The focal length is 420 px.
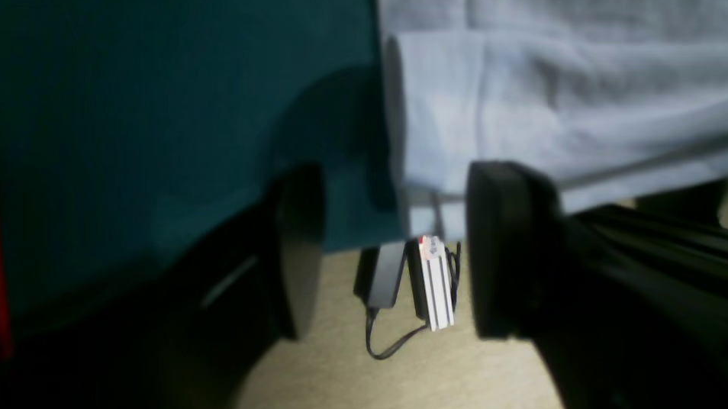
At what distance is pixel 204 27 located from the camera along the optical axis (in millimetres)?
128

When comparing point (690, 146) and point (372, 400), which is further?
point (372, 400)

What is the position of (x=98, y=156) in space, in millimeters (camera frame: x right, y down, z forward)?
(-76, -13, 129)

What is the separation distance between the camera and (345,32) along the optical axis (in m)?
0.135

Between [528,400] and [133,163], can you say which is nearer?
[133,163]

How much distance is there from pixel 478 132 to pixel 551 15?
5.3 cm

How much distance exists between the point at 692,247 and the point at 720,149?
0.496 feet

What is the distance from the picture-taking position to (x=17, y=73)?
0.400 feet

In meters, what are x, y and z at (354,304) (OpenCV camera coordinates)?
(-0.019, 0.235, 0.967)

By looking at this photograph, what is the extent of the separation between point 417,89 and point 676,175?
0.129 m

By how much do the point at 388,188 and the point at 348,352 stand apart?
0.915m

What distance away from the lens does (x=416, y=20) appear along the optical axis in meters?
0.133

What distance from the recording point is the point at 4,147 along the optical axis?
0.408 feet

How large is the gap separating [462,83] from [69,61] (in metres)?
0.111

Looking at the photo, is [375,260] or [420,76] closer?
[420,76]

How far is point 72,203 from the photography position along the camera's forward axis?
130mm

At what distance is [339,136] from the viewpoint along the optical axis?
0.141 meters

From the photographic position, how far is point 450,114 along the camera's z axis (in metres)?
0.128

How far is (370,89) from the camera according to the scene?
5.51 inches

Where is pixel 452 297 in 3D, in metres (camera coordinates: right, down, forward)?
(0.216, 0.226, 0.983)

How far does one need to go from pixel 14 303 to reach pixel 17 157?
0.141 ft
